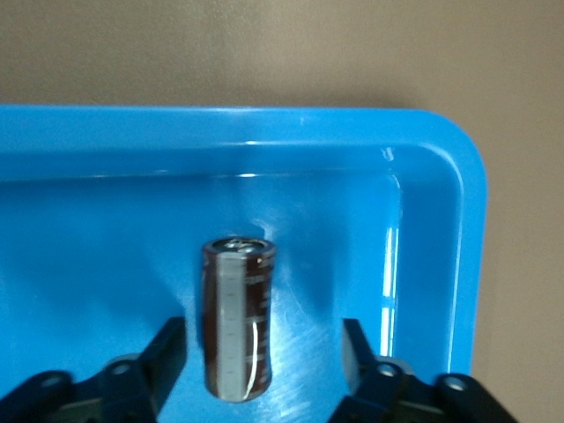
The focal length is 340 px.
The shallow bright-blue rectangular plastic tray near [441, 159]: which way does the capacitor near [237, 319] have to move to get there, right or left?
A: left
B: right
B
Which vertical direction in the image should the gripper move in to avoid contact with the shallow bright-blue rectangular plastic tray near [441, 159]?
A: down
B: up
A
To land on the shallow bright-blue rectangular plastic tray near [441, 159], should the capacitor near [237, 319] move up or down on screen?
A: up
B: down
A
